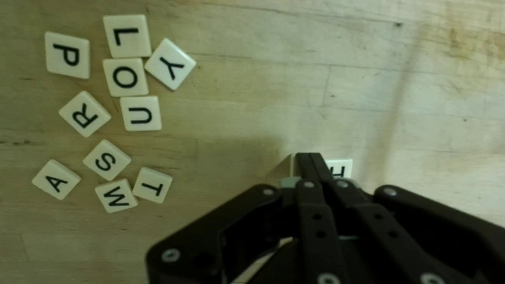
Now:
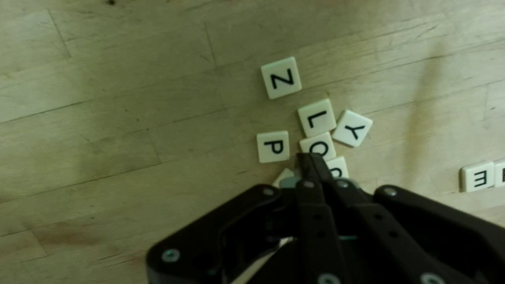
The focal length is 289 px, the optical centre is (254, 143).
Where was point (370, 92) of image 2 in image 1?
[199, 27]
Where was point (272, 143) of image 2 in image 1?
[64, 49]
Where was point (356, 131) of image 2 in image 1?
[173, 68]
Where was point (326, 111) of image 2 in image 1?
[138, 29]
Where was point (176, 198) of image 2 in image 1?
out of view
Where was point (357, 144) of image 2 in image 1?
[174, 86]
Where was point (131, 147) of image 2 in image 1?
out of view
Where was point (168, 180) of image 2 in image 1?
out of view
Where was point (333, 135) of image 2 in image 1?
[145, 65]
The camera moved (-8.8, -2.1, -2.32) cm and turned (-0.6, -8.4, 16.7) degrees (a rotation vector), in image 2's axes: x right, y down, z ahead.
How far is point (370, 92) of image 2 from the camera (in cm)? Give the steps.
Same point in image 1: (199, 27)
Lens distortion: small
Without the rotation = (199, 27) rotated by (0.6, 8.4, -16.7) degrees = (211, 41)
Parallax in x = 211 - 370 = -159 px
Pixels from centre = 211 - 254 = -43 px
Depth = (focal length · move right - pixels from centre · move ahead) / parallax = (289 · (-8.8) - (-43) · (-2.32)) / (-159) = (-2543.2 - 99.76) / (-159) = -2642.96 / (-159) = 16.6 cm
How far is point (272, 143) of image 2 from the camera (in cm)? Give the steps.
Same point in image 1: (64, 49)
Lens distortion: small
Without the rotation = (64, 49) rotated by (0.6, 8.4, -16.7) degrees = (102, 102)
Parallax in x = 102 - 272 = -170 px
Pixels from centre = 102 - 254 = -152 px
Depth = (focal length · move right - pixels from centre · move ahead) / parallax = (289 · (-8.8) - (-152) · (-2.32)) / (-170) = (-2543.2 - 352.64) / (-170) = -2895.84 / (-170) = 17.0 cm
